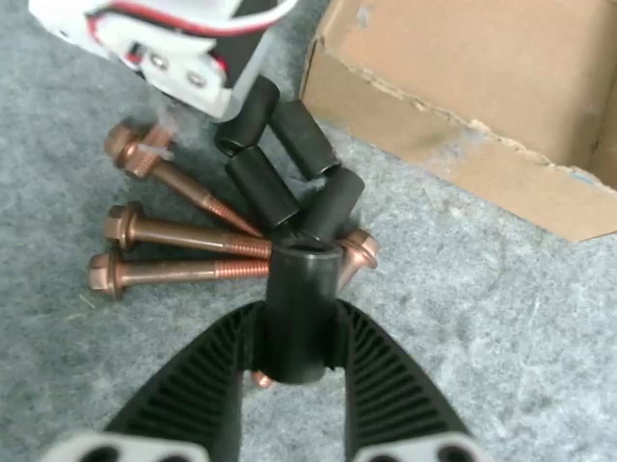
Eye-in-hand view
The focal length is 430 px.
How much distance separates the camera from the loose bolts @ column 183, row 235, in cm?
around 17.3 cm

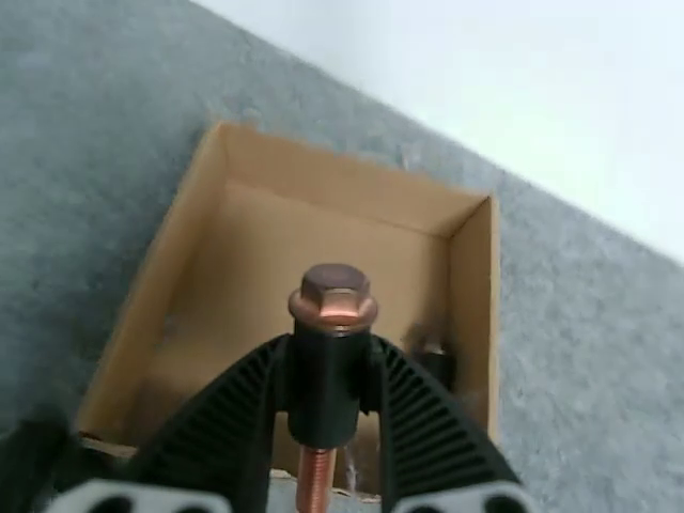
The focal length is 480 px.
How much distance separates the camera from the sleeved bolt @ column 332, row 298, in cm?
around 10.6 cm

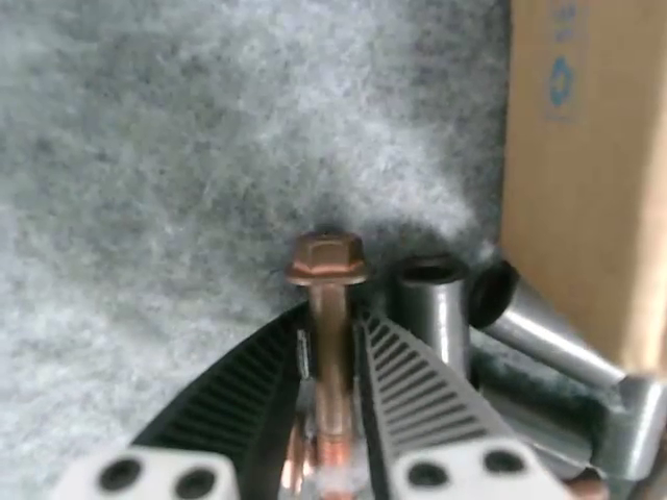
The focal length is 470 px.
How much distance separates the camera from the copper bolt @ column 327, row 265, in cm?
around 11.5 cm

